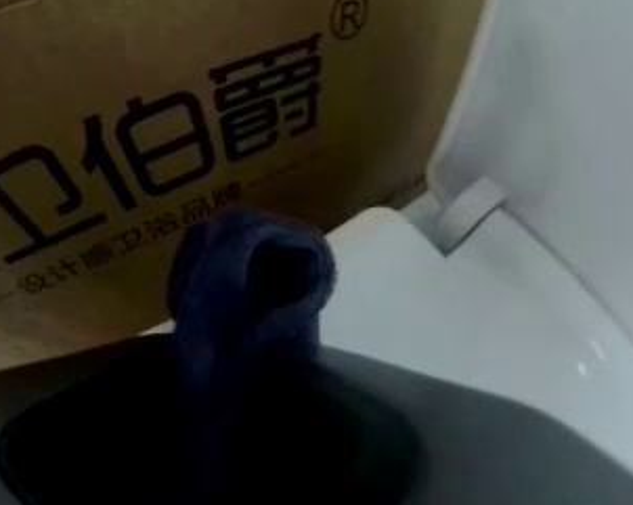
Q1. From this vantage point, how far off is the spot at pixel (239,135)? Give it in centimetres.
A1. Approx. 20.5 centimeters

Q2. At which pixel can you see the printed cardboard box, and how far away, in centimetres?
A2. (63,53), 9.6 centimeters

